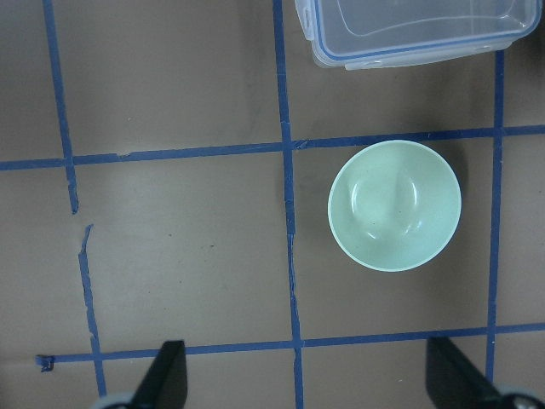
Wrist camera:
<question>Horizontal and vertical move so the jaws point at the green bowl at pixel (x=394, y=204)? No need to be exact.</question>
<answer>12 centimeters to the right, 2 centimeters up.</answer>
<question>what's the forward distance to the green bowl from the fingertips along the gripper's pointing direction
No need to be exact.</question>
<answer>Approximately 30 centimeters.</answer>
